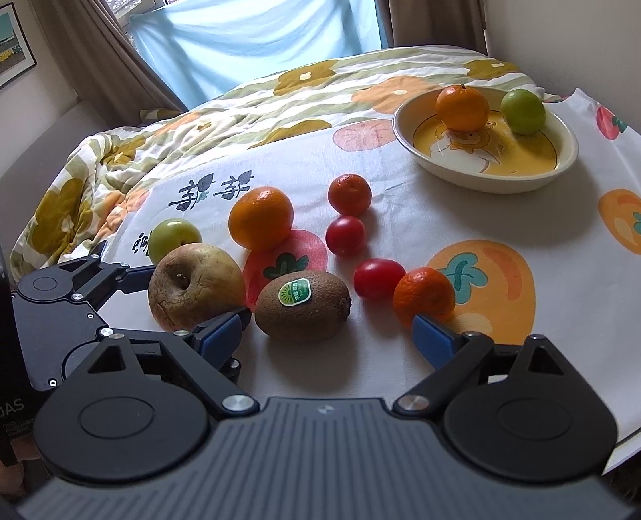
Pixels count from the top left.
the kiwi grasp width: 60 mm
